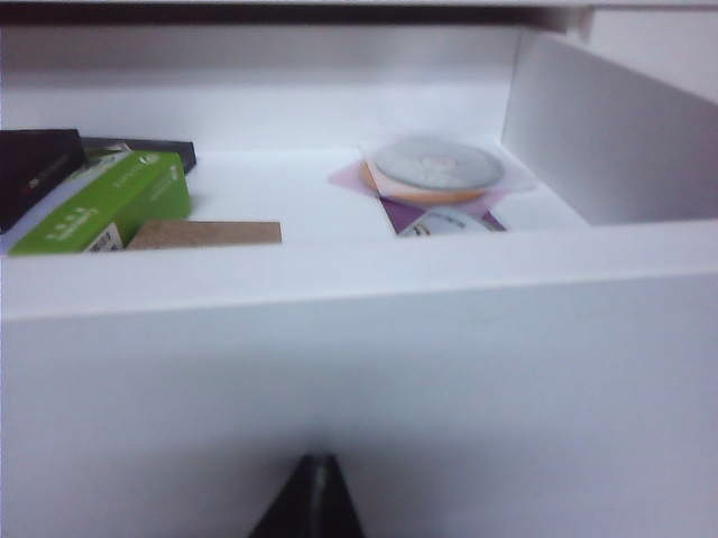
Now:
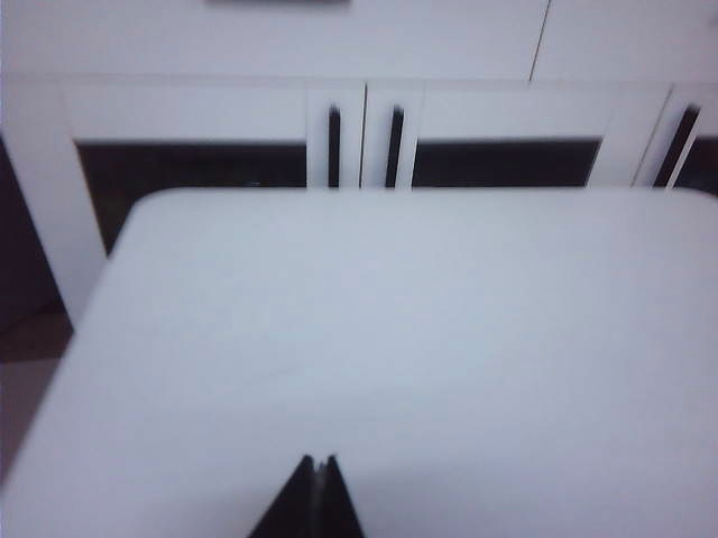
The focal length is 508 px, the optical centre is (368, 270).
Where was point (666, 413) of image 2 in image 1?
out of view
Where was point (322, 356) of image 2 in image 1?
out of view
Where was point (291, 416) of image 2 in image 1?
out of view
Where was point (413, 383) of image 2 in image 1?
out of view
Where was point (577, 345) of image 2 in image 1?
out of view
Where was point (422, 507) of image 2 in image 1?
out of view
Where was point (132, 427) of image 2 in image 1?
out of view
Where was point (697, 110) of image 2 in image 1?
out of view
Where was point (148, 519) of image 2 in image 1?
out of view
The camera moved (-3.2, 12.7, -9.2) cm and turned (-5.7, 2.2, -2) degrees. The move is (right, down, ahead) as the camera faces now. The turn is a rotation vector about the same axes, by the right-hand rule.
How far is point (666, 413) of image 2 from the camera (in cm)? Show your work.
In image 1: out of view, so can't triangulate
Depth ≈ 36.7 cm
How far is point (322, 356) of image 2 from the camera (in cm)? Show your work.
In image 1: out of view, so can't triangulate
Depth ≈ 39.2 cm
